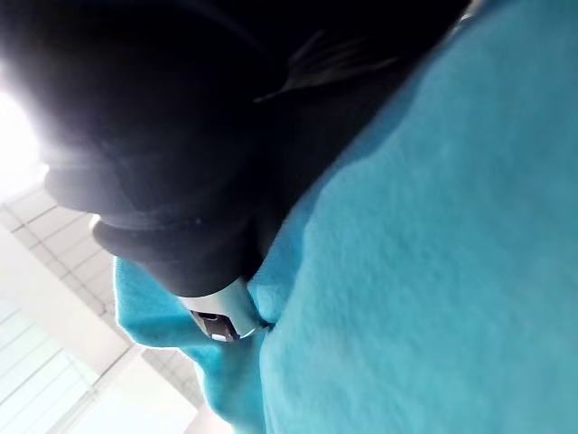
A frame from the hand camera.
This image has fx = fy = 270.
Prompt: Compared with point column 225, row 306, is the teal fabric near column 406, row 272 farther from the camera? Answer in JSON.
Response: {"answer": false}

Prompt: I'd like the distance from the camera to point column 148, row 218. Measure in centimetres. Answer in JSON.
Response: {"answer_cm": 5.3}

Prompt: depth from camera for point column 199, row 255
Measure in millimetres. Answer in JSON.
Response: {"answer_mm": 61}

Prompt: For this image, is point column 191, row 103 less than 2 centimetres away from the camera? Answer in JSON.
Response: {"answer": false}

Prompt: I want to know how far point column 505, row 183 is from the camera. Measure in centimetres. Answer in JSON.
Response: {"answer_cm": 4.0}

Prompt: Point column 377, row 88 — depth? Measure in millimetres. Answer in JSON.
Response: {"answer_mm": 63}

